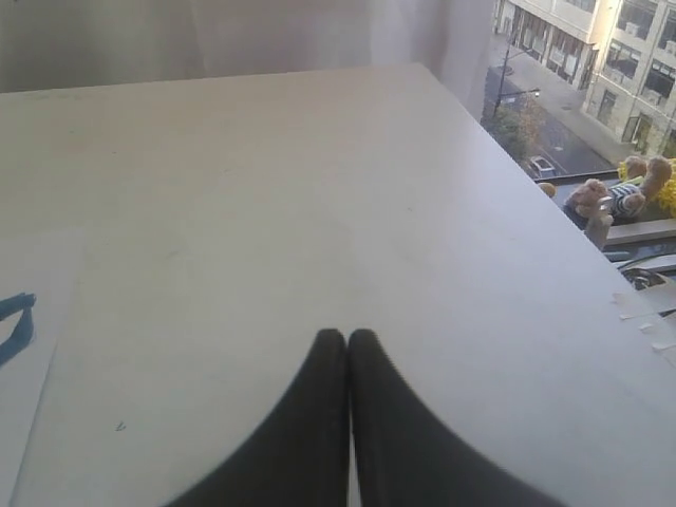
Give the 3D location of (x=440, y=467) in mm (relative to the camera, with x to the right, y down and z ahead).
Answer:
(13, 30, 66)

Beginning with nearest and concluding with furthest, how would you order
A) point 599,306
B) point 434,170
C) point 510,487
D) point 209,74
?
1. point 510,487
2. point 599,306
3. point 434,170
4. point 209,74

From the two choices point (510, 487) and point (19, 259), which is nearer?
point (510, 487)

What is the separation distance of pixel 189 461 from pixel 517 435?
0.169m

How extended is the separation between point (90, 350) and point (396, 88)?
50.3cm

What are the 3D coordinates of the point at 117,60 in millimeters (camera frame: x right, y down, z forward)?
(-304, -236, 728)

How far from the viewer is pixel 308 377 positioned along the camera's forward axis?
0.309 feet

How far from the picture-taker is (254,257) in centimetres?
39.8

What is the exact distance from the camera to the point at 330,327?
13.30 inches

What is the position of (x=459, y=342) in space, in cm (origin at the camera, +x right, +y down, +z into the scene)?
(7.7, 7.0, 32.7)

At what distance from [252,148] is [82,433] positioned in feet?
1.096

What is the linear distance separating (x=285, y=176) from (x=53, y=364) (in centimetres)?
25.6

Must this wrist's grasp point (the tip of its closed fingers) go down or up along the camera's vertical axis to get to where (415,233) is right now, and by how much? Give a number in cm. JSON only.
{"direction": "up", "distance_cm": 3.1}

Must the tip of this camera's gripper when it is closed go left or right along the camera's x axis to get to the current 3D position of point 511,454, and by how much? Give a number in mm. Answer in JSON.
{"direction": "right", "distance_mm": 87}

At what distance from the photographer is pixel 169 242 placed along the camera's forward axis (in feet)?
1.358

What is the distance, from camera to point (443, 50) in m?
0.799

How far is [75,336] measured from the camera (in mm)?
333

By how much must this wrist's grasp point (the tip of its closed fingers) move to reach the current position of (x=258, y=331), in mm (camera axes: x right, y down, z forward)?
(-52, 31, 215)

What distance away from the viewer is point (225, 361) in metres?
0.316

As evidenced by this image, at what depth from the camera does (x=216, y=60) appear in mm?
750

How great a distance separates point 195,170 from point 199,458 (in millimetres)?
305

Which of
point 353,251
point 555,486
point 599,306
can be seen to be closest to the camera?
point 555,486

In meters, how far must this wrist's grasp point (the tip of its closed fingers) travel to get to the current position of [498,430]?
0.193

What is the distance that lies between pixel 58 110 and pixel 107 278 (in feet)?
1.140

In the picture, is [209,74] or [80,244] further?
[209,74]

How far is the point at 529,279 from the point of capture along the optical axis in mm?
377

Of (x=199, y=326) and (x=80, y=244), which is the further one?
(x=80, y=244)
